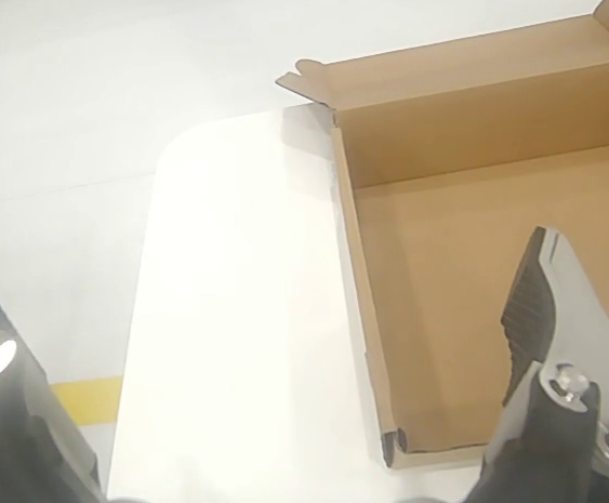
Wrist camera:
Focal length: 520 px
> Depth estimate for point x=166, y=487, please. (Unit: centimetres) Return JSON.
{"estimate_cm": 31.0}
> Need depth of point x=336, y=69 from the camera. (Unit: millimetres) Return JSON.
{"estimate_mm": 419}
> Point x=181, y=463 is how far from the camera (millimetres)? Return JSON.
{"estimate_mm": 316}
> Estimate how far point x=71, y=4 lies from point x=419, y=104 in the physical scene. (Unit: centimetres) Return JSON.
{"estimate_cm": 244.2}
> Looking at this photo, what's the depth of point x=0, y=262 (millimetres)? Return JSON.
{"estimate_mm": 1426}
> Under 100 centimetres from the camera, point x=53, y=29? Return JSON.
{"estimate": false}
